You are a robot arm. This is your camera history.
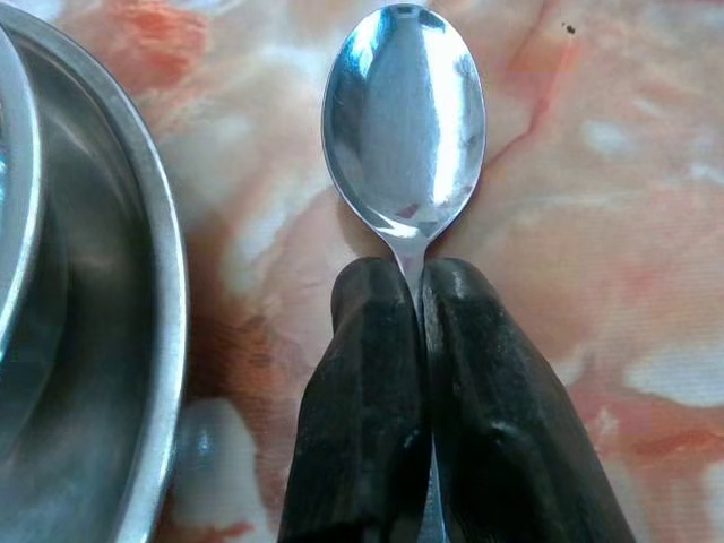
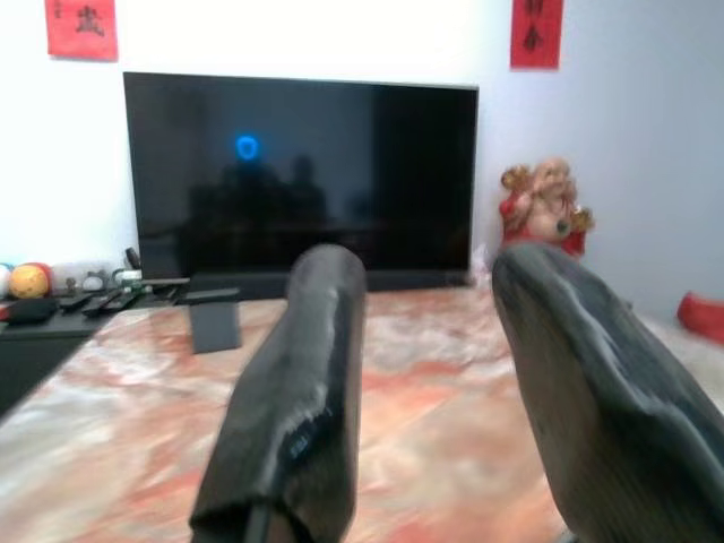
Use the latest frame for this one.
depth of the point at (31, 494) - 350 mm
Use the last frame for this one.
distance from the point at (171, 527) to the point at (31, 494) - 128 mm
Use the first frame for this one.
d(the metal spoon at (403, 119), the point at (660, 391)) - 88 mm
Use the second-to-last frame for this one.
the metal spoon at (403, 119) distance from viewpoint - 119 mm
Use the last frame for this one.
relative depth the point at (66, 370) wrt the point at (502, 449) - 168 mm
